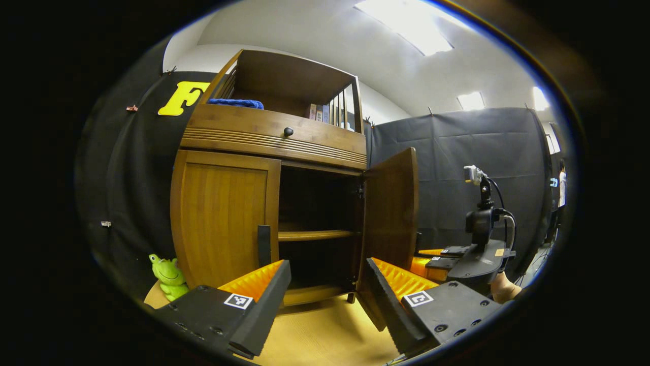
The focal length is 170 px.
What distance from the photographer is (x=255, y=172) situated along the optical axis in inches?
14.82

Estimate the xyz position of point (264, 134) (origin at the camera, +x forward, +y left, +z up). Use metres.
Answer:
(0.395, 0.157, 0.151)

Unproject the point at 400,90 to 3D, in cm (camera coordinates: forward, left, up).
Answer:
(205.0, -127.9, 177.1)

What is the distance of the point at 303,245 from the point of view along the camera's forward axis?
2.768 feet

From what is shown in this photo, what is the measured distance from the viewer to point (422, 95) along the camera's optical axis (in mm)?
2004

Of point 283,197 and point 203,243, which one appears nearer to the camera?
point 203,243

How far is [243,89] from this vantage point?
0.711m

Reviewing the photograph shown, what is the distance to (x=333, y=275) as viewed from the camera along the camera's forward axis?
64.6cm

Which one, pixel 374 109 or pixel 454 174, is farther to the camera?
pixel 374 109

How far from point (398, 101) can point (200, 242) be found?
321.5cm

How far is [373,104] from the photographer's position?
2.018m

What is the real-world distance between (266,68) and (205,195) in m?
0.731

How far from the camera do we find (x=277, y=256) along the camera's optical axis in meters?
0.383

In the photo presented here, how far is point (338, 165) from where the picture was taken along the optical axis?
490 millimetres

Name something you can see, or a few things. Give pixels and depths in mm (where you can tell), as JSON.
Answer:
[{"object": "pale wooden table", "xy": [325, 335]}, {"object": "shoe cabinet", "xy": [269, 168], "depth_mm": 394}, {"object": "small round dark knob", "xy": [288, 131], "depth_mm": 412}]

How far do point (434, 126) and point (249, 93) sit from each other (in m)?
1.400

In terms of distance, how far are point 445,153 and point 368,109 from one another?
1350mm

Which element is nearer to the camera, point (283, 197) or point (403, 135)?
point (283, 197)
